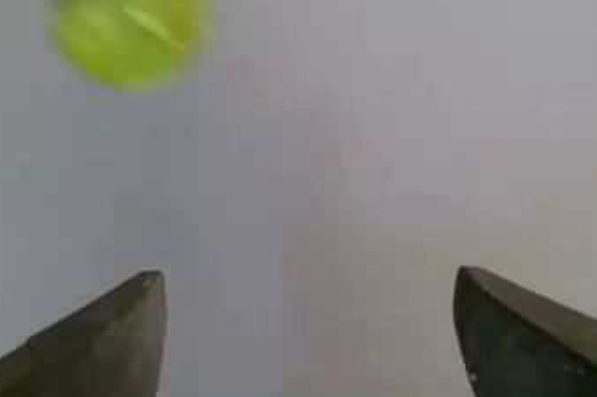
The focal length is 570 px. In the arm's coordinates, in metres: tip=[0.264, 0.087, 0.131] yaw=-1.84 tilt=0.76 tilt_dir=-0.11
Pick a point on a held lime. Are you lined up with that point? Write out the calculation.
Held lime: pixel (129, 11)
Spot straight below the gripper: (328, 373)
Offset right in the image ≈ -0.051 m
Offset up in the image ≈ 0.092 m
Image right, in the arm's axes = (cos(yaw), sin(yaw)) = (cos(-1.84), sin(-1.84)) = (-0.266, -0.964)
Image up, in the arm's axes = (-sin(yaw), cos(yaw)) = (0.964, -0.266)
Move = offset right × image right + offset up × image up = -0.051 × (-0.266, -0.964) + 0.092 × (0.964, -0.266) = (0.102, 0.025) m
Target = tip + move = (0.264, 0.087) + (0.102, 0.025) = (0.366, 0.112) m
Length of the move = √(0.102² + 0.025²) = 0.105 m
Lined up (within 0.02 m)? 0.105 ≥ 0.02, so no
